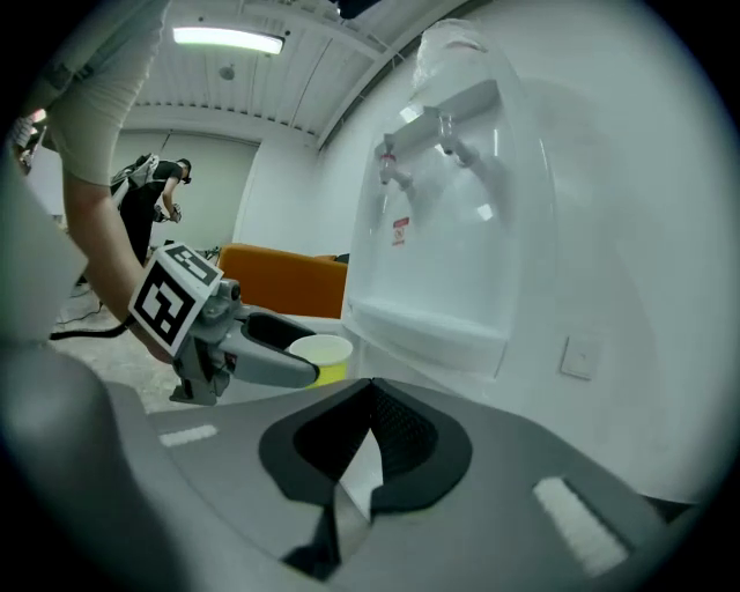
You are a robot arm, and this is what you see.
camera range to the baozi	Not in this picture.
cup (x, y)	(324, 352)
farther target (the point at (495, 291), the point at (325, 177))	The point at (325, 177).
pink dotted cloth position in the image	Pink dotted cloth not visible.
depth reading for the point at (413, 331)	17.9 centimeters.
